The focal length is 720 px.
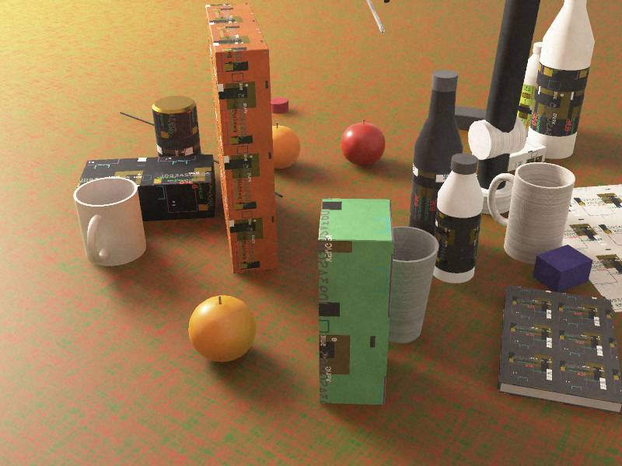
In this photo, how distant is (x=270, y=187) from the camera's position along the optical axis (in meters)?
0.851

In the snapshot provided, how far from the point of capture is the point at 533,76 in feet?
3.944

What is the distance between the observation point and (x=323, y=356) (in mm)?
678

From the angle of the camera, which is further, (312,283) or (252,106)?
(312,283)

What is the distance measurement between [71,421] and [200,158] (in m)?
0.477

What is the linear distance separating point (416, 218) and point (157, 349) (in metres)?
0.370

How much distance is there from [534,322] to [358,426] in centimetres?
24.4

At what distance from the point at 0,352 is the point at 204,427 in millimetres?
261

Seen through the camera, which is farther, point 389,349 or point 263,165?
point 263,165

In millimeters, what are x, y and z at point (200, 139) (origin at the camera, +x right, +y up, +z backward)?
(-193, 165, -1261)

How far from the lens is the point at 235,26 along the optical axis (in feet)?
2.754

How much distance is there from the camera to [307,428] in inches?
26.86

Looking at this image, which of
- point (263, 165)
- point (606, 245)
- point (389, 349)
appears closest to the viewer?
point (389, 349)

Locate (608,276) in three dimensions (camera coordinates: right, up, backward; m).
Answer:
(0.369, -0.054, -0.889)

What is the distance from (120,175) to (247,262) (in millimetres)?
255

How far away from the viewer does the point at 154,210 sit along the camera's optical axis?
1.010 meters

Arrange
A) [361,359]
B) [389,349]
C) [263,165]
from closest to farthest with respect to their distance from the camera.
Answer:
[361,359]
[389,349]
[263,165]

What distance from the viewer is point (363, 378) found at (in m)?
0.690

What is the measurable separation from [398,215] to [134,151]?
481 mm

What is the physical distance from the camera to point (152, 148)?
4.034 ft

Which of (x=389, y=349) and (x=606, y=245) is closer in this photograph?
(x=389, y=349)

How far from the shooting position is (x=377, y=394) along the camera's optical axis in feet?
2.294

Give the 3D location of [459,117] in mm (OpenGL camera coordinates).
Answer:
(264, 205, -1272)
